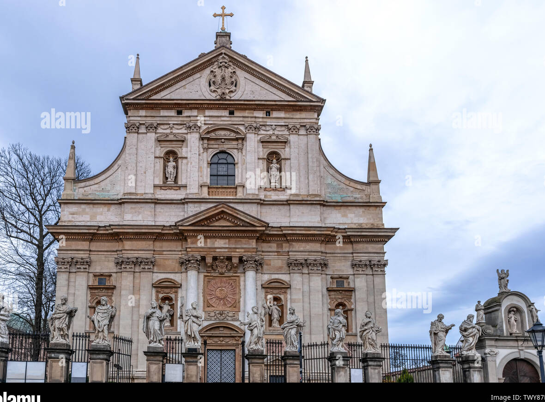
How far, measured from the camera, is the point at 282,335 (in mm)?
29670

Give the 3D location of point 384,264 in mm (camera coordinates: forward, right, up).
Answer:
(31601, 5656, -3208)

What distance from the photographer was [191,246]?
3061cm

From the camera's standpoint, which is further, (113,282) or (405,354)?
(113,282)

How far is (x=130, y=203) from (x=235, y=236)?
566cm

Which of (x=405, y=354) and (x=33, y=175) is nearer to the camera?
(x=405, y=354)

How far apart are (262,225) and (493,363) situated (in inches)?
510

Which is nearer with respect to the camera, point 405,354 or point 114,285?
point 405,354

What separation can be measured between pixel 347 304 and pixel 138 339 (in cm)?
1027

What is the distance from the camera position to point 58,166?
37624 millimetres

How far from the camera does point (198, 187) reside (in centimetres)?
3205

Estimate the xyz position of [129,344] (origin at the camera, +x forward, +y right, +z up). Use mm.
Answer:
(27338, -6281, -6290)

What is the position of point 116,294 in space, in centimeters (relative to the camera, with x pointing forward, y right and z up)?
(3048, -766, -459)

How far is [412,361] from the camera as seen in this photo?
869 inches

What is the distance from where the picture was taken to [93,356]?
64.4ft

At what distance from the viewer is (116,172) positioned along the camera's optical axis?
3261cm

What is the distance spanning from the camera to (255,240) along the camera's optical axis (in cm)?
3096

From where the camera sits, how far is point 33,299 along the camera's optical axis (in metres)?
31.9

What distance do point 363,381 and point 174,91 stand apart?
19.0 meters

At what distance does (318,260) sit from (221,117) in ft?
30.1

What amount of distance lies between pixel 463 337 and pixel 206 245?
45.0 ft
